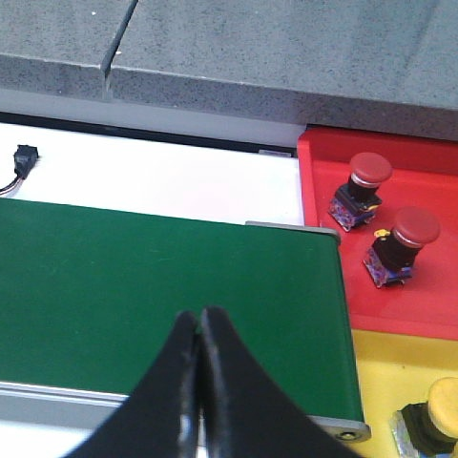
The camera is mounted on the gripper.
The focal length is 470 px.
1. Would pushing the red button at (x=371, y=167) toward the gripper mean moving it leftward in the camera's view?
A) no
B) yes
B
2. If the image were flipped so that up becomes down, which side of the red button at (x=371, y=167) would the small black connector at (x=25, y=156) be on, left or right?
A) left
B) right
A
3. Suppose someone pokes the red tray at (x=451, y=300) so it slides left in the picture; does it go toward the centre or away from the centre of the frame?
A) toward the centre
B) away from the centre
A
